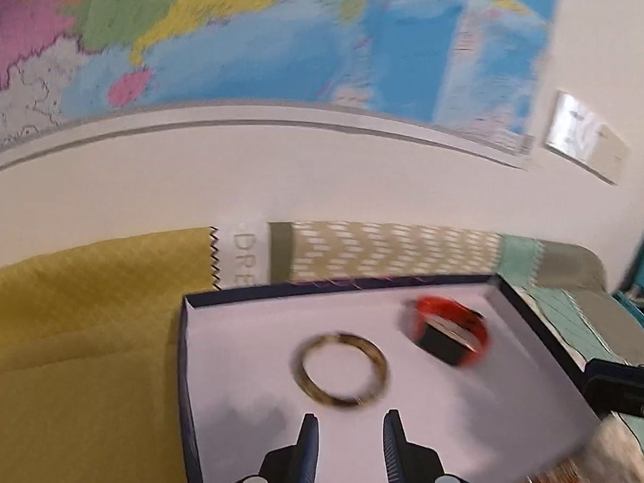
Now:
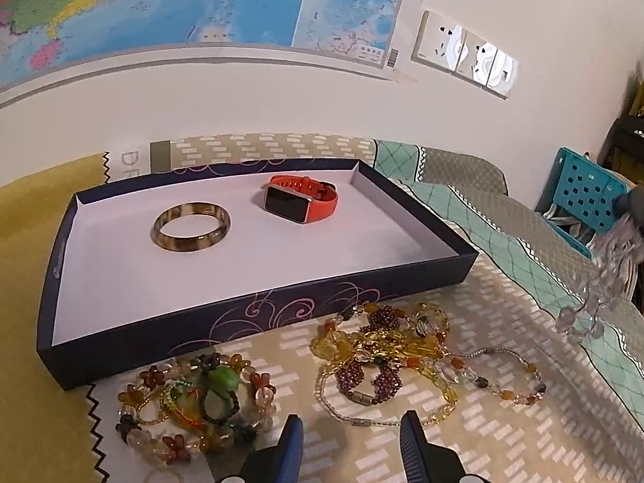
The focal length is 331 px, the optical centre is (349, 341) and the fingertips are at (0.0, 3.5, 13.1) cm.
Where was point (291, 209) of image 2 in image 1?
[448, 353]
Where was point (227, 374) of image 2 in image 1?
out of view
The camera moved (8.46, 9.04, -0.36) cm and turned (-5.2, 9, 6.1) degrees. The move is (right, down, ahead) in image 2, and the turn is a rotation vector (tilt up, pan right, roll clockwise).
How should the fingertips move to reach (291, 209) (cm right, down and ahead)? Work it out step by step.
In image 1: (448, 353)
Lens distortion: too large to triangulate
Estimated depth ≈ 25.7 cm
Right of the camera ≈ -4.8 cm
Down from the camera ≈ -11.0 cm
Offset = (right, down, depth) − fingertips = (-4.8, -11.0, 25.7) − (0.0, 3.5, 13.1) = (-4.8, -14.5, 12.6) cm
Is that point where the fingertips would close? no
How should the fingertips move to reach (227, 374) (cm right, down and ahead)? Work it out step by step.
In image 1: out of view, so can't triangulate
Estimated depth ≈ 14.6 cm
Right of the camera ≈ -5.7 cm
Down from the camera ≈ 1.5 cm
Offset = (right, down, depth) − fingertips = (-5.7, 1.5, 14.6) − (0.0, 3.5, 13.1) = (-5.7, -2.0, 1.5) cm
Is that point where the fingertips would close? no
